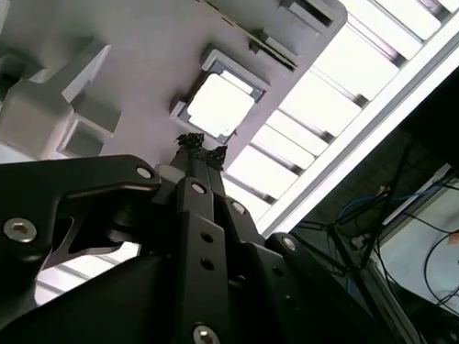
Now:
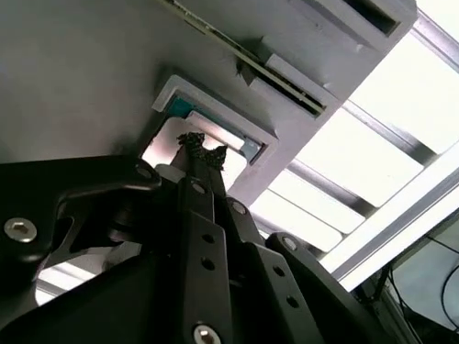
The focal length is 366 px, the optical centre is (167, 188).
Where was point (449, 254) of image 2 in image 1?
[430, 231]
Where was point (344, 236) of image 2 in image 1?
[316, 157]
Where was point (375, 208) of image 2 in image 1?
[335, 137]
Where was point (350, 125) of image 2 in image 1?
[316, 82]
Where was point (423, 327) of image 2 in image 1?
[410, 304]
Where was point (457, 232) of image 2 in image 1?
[437, 211]
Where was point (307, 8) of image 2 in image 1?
[287, 13]
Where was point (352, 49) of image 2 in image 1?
[313, 36]
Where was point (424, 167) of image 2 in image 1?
[362, 109]
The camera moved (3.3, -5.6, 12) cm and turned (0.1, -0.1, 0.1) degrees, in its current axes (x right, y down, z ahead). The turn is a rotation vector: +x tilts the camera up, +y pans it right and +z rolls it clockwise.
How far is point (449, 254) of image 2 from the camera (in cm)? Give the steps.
Match in image 1: (430, 231)
Lens distortion: too large to triangulate
Depth: about 112.6 cm
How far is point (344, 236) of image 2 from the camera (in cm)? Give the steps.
Match in image 1: (316, 157)
Lens distortion: small
With the camera's turn undone = (316, 157) rotated by (-0.1, 0.1, -0.1) degrees = (317, 157)
Parallax in y = 157 - 236 = -79 px
Pixels from centre = 157 - 188 = -31 px
Depth = (focal length * move down - pixels from centre * move ahead) / parallax = (366 * (-5.6) - (-31) * 12) / (-79) = (-2049.6 - (-372)) / (-79) = -1677.6 / (-79) = 21.2 cm
